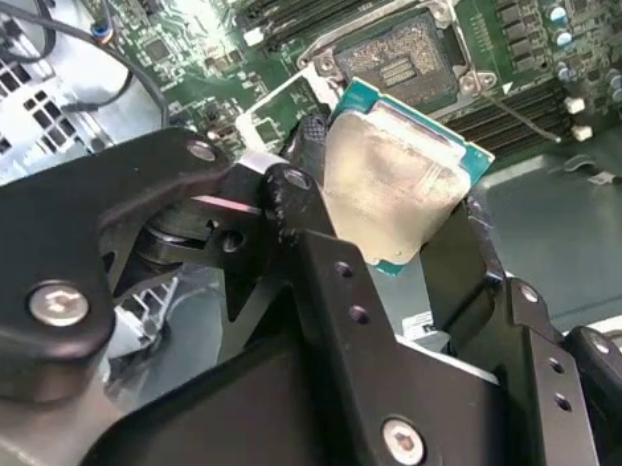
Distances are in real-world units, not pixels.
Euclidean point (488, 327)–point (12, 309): 8.8 centimetres
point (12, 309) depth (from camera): 6.0 centimetres
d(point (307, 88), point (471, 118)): 10.2 centimetres
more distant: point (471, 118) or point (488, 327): point (471, 118)
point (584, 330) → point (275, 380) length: 7.5 centimetres
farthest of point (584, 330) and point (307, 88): point (307, 88)
